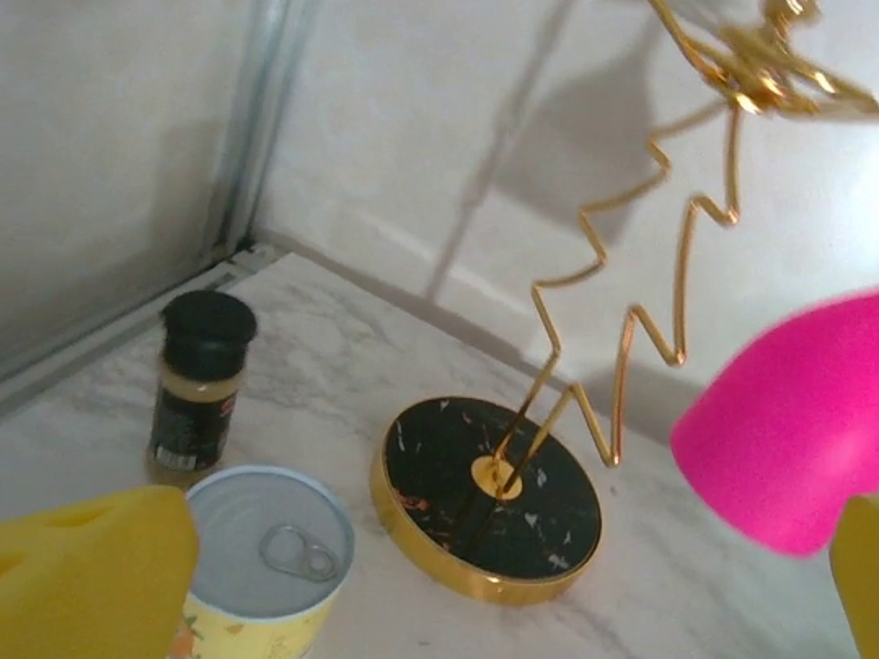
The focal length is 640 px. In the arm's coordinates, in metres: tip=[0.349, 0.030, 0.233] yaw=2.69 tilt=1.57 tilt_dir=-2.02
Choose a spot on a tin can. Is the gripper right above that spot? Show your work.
Tin can: pixel (274, 532)
Going straight down, the gripper lands: below the picture
Offset right in the picture ≈ -0.042 m
Offset up in the picture ≈ 0.119 m
Picture right, in the arm's axes = (cos(yaw), sin(yaw)) = (cos(2.69), sin(2.69)) = (-0.900, 0.436)
Picture up, in the arm's axes = (-sin(yaw), cos(yaw)) = (-0.436, -0.900)
Move = offset right * picture right + offset up * picture up = -0.042 * (-0.900, 0.436) + 0.119 * (-0.436, -0.900) = (-0.014, -0.125) m
Target = tip + move = (0.349, 0.030) + (-0.014, -0.125) = (0.335, -0.095) m
Distance to move = sqrt((-0.014)^2 + (-0.125)^2) = 0.126 m
Lined up (within 0.02 m)? 0.126 >= 0.02, so no
